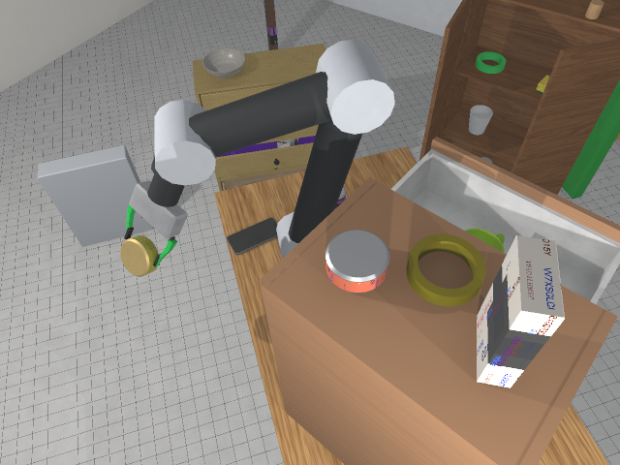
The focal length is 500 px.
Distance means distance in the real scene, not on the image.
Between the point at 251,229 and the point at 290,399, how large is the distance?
552 millimetres

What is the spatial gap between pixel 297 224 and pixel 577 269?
20.94 inches

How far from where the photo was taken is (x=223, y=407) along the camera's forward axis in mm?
1996

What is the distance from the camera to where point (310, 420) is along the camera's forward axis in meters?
0.982

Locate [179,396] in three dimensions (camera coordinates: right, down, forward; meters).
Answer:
(-0.532, 0.670, 2.028)

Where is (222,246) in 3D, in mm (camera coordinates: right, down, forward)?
(-440, 70, 2492)

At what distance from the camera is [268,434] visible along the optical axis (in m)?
1.927

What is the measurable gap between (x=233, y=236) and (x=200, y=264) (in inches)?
43.33

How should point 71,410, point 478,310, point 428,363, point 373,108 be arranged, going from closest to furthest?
point 428,363
point 478,310
point 373,108
point 71,410

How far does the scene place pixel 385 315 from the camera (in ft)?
2.091

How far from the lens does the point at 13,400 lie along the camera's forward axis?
2038 mm

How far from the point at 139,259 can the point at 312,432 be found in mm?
513

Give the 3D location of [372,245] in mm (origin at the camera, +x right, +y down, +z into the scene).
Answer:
(83, 17, 663)

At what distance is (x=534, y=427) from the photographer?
547 mm

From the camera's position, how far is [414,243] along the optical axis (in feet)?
2.316

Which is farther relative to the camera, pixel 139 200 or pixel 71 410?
pixel 71 410

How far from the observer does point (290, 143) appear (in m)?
2.394

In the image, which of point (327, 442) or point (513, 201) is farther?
point (327, 442)

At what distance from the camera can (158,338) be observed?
2191 millimetres

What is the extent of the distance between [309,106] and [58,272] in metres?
2.057

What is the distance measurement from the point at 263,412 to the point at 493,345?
63.64 inches

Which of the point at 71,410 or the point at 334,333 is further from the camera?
the point at 71,410

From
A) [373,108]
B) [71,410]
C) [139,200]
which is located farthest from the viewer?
[71,410]
